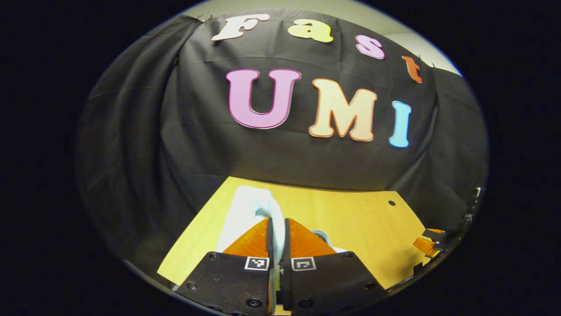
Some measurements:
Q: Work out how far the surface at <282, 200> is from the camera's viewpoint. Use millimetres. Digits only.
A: 605
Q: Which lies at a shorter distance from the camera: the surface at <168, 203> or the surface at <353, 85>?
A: surface at <353, 85>
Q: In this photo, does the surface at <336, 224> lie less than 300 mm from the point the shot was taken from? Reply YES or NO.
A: NO
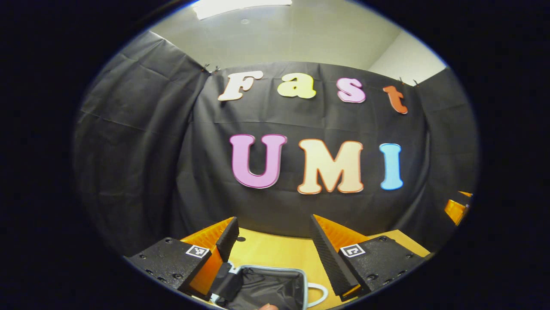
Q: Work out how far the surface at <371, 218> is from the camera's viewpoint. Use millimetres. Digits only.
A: 532
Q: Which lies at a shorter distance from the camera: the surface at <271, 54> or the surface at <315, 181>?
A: surface at <315, 181>
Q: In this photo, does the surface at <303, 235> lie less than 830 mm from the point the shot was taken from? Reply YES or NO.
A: YES
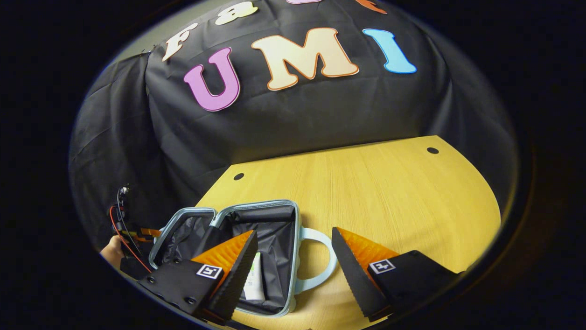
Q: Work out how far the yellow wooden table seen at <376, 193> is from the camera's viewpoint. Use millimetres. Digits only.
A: 376
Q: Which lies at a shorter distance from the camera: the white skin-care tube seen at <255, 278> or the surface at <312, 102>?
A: white skin-care tube seen at <255, 278>
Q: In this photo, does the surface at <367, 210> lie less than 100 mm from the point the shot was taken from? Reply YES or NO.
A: NO
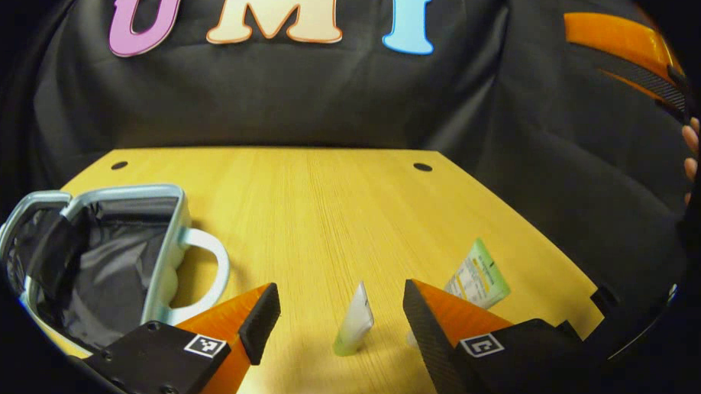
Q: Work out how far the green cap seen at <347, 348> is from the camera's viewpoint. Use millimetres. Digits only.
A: 170
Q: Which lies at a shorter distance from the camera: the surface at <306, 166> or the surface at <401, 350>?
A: surface at <401, 350>
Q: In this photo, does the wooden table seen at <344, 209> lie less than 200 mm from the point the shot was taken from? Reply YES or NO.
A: NO
